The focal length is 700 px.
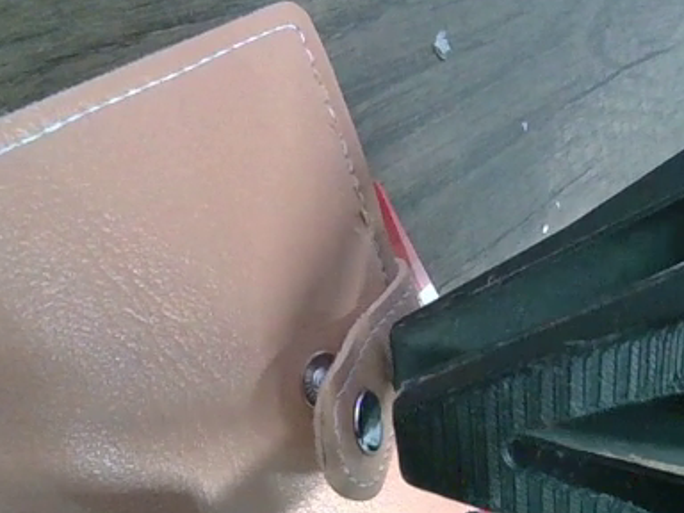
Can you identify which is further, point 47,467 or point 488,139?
point 488,139

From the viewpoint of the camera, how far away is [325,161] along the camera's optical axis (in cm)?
11.0

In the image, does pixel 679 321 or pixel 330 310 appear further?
pixel 330 310

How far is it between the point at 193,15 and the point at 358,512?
8.6 centimetres

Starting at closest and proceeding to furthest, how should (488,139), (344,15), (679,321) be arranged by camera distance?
1. (679,321)
2. (344,15)
3. (488,139)

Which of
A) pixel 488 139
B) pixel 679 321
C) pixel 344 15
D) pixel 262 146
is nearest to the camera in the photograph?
pixel 679 321

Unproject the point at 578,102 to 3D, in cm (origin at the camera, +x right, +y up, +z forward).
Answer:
(6.6, 4.3, 19.6)

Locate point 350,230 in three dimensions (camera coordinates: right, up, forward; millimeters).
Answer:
(1, 4, 113)

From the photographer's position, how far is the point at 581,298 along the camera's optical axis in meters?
0.104

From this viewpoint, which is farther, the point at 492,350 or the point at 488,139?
the point at 488,139

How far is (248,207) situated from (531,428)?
0.162ft

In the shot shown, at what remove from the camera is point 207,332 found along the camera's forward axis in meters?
0.096

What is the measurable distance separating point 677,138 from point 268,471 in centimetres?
20.0

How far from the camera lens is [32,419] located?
8.3 centimetres

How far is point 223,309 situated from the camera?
9.7 cm

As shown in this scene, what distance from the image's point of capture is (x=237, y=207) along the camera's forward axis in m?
0.100

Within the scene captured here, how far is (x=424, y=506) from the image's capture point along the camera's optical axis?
12.8 cm

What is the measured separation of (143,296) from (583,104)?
0.490ft

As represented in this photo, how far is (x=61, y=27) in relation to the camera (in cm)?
10.2

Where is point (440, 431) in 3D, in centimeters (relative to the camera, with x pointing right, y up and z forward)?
(1.3, -2.4, 9.4)

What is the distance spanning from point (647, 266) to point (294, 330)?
54 mm

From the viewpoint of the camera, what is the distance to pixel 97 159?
0.088 meters
